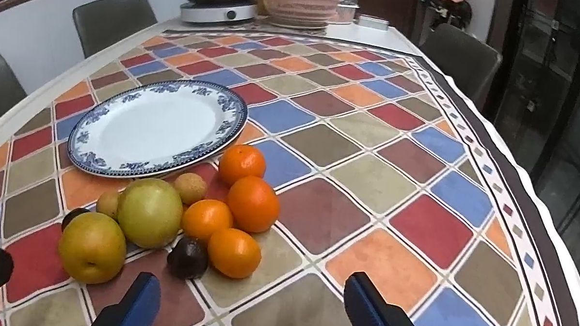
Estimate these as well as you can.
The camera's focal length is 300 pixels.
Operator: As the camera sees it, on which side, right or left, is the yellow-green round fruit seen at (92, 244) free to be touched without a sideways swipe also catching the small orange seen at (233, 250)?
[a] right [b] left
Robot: [b]
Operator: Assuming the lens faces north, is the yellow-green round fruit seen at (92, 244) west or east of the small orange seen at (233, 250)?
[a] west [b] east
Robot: [a]
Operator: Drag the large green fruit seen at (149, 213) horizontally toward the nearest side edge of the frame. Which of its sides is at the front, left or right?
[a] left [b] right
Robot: [a]
